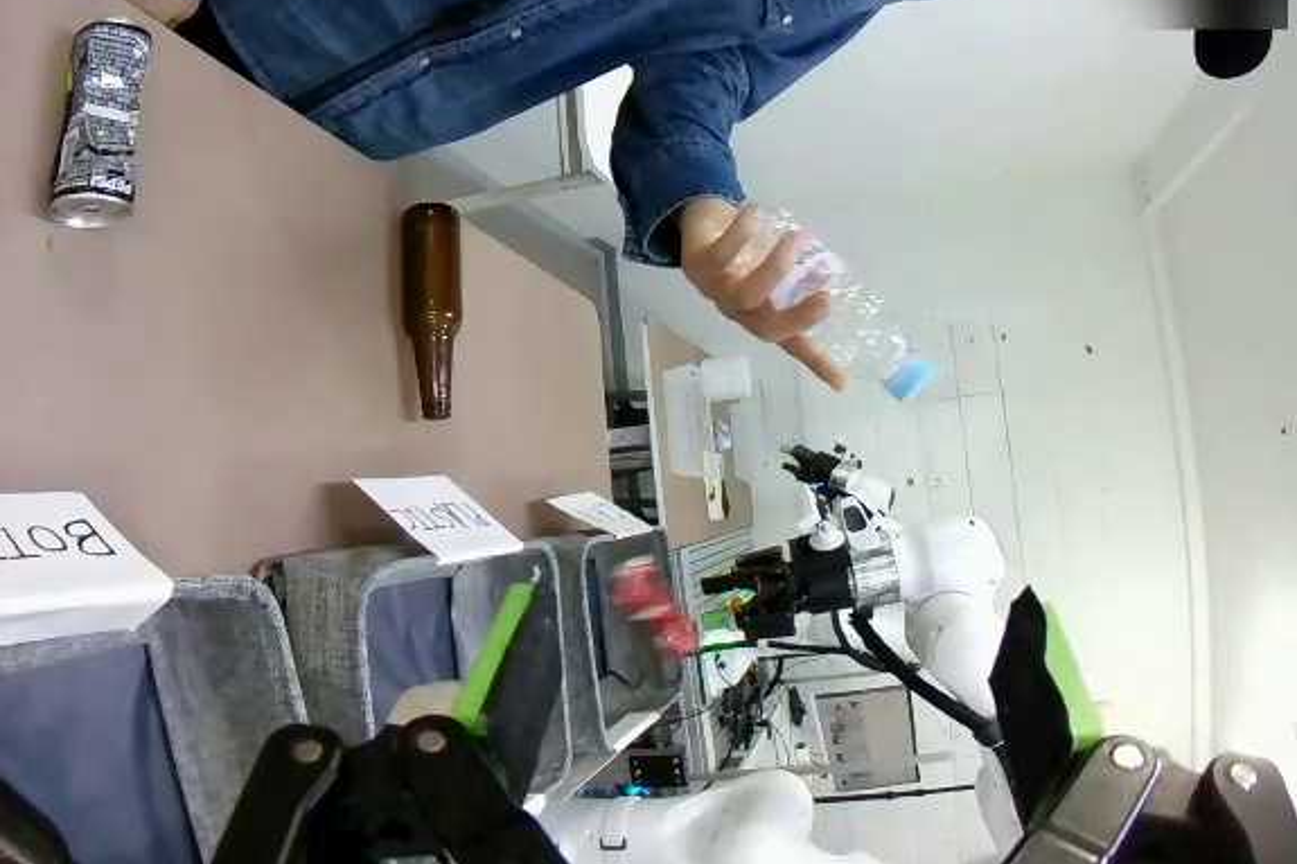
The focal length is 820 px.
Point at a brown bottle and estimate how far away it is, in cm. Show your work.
Location: (429, 226)
Endpoints: (404, 311), (461, 311)
Size in pixels = 461 - 404 = 57 px
True size ≈ 5.1 cm
Depth = focal length · true size / size in pixels = 820 · 5.1 / 57 = 73.4 cm
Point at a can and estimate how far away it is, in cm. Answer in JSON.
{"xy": [93, 181], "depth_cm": 32.2}
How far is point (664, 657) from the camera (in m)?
1.035
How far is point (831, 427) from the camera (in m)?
3.579
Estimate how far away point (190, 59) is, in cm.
44.0
